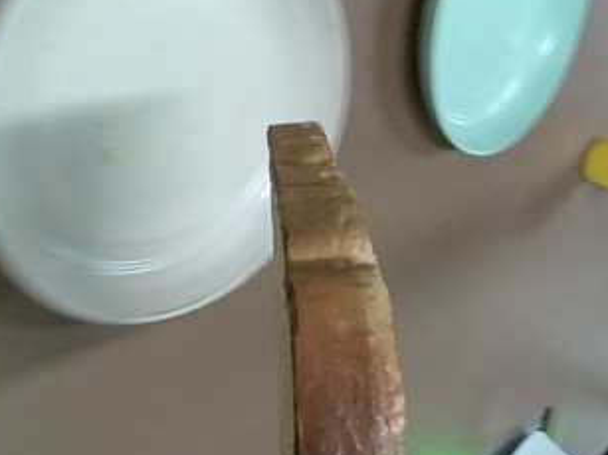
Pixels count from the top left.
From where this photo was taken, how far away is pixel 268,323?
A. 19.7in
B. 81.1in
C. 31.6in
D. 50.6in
A
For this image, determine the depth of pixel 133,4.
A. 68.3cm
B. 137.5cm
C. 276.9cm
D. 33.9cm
D
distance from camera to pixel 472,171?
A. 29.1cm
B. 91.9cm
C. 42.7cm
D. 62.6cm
D
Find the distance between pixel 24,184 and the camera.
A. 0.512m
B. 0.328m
B
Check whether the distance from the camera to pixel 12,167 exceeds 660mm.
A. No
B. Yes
A
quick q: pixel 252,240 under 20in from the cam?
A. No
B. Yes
B
